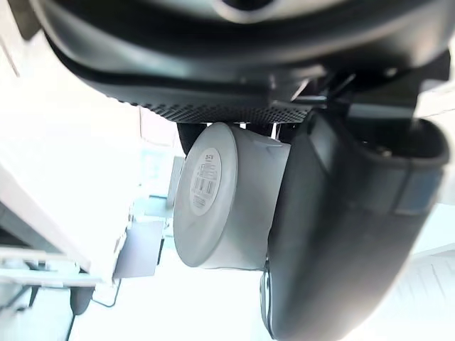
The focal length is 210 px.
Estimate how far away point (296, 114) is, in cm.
7.6
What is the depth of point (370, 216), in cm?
4.3
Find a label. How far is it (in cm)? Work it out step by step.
Location: (206, 177)
Endpoints: (198, 215), (212, 148)
Size in pixels = √((212 − 198)² + (215 − 148)²) = 68 px
Actual size ≈ 3.1 cm
Distance = focal length × actual size / size in pixels = 210 × 3.1 / 68 = 9.6 cm
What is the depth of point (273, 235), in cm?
6.9
